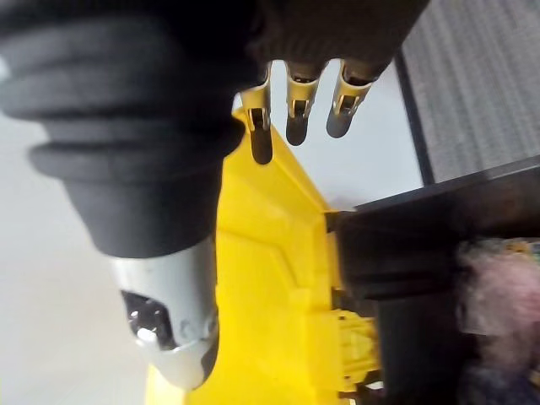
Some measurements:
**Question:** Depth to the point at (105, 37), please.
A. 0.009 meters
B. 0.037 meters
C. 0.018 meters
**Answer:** B

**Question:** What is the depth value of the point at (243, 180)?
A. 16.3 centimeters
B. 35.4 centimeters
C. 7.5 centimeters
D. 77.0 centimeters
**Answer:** A

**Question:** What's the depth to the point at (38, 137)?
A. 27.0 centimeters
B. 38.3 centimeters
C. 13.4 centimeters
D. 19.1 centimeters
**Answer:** A

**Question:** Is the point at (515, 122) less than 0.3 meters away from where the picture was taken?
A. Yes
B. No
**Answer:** B

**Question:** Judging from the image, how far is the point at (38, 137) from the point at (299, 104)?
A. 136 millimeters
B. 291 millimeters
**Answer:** B

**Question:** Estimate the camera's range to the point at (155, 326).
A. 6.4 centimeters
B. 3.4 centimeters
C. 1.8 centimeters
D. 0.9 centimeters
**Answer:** A

